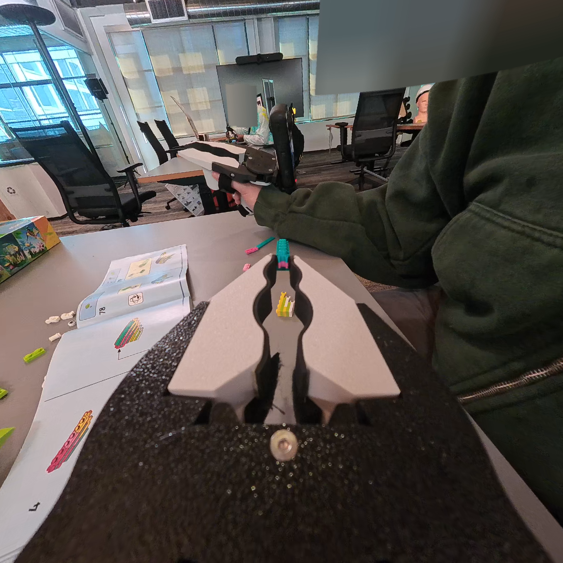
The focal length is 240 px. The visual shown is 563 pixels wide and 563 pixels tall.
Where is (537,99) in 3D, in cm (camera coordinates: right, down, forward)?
(17.9, -12.7, 16.5)

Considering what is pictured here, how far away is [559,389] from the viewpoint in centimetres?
15.6

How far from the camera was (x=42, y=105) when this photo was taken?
4.191 metres

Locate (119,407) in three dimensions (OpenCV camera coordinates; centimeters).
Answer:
(-4.1, 3.2, 6.0)

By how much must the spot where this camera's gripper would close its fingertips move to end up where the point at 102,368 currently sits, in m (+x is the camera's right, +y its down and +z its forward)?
(-0.162, 0.094, 0.061)

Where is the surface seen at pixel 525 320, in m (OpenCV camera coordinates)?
(0.179, 0.029, 0.173)

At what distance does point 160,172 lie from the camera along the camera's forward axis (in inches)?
62.74

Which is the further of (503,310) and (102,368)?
(102,368)

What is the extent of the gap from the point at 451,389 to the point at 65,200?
8.264 feet

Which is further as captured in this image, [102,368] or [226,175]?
[226,175]

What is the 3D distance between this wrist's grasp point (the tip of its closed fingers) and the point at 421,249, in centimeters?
25.4

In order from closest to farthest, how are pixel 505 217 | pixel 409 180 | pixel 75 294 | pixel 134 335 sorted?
pixel 505 217 → pixel 134 335 → pixel 409 180 → pixel 75 294

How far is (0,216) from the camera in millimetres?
2516

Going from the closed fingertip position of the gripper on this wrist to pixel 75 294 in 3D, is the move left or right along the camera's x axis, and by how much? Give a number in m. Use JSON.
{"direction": "left", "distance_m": 0.297}

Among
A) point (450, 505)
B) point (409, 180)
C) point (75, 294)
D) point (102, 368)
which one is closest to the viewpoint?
point (450, 505)

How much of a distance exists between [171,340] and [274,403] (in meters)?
0.129

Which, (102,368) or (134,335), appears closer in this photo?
(102,368)

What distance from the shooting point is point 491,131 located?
0.197 m

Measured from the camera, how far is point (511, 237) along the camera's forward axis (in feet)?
0.582

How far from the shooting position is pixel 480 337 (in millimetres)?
207

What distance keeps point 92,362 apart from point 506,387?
352mm

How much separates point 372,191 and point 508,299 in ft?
0.808

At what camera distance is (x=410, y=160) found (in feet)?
0.996

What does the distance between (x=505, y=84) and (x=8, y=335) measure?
0.544 metres

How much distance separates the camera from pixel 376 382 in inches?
2.61

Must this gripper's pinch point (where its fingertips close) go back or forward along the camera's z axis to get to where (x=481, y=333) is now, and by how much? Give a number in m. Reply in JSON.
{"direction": "forward", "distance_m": 0.050}

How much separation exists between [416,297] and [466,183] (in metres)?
0.195
